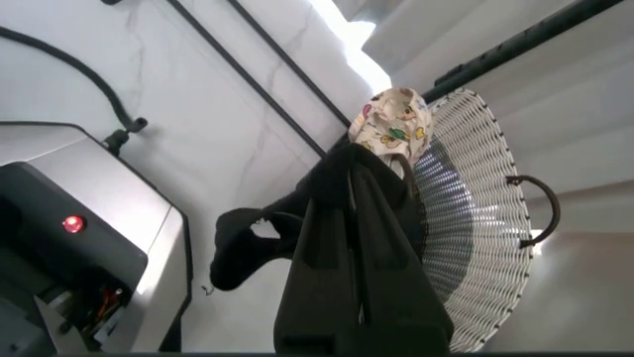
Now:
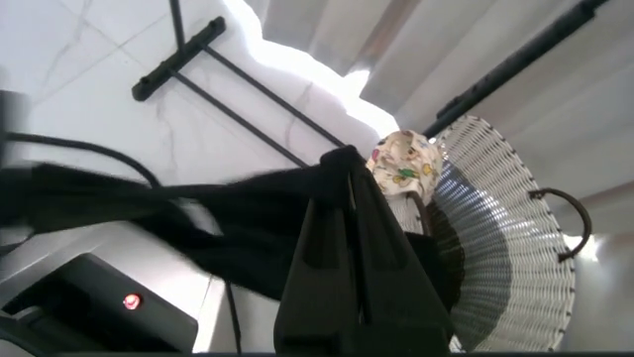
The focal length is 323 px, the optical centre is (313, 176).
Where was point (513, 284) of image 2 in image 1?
[471, 263]
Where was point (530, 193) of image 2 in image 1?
[508, 178]
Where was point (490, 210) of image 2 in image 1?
[464, 190]
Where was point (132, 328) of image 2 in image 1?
[70, 254]
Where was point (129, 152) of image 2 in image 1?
[87, 60]
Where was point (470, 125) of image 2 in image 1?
[464, 99]
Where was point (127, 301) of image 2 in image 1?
[67, 223]
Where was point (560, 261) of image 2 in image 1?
[521, 247]
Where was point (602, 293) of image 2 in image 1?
[538, 283]
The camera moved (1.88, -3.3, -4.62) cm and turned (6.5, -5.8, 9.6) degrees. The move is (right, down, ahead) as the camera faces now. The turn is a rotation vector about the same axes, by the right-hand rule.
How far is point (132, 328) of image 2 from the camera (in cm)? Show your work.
Match in image 1: (70, 254)
Lens distortion: small
With the camera's turn undone = (70, 254) rotated by (-6.5, 5.8, -9.6) degrees = (128, 324)
Disparity in x = 128 − 132 = -4 px, too small to triangulate
Depth ≈ 57.4 cm
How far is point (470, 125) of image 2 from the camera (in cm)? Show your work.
Match in image 1: (464, 99)
Lens distortion: small
With the camera's turn undone = (464, 99) rotated by (-6.5, 5.8, -9.6) degrees = (489, 106)
Disparity in x = 489 − 470 = 19 px
Pixels from centre = 489 − 313 = 176 px
Depth = (focal length × move right − pixels from centre × move ahead) / disparity = (323 × 1.88 − 176 × (-4.62)) / 19 = (607.24 − (-813.12)) / 19 = 1420.36 / 19 = 74.8 cm
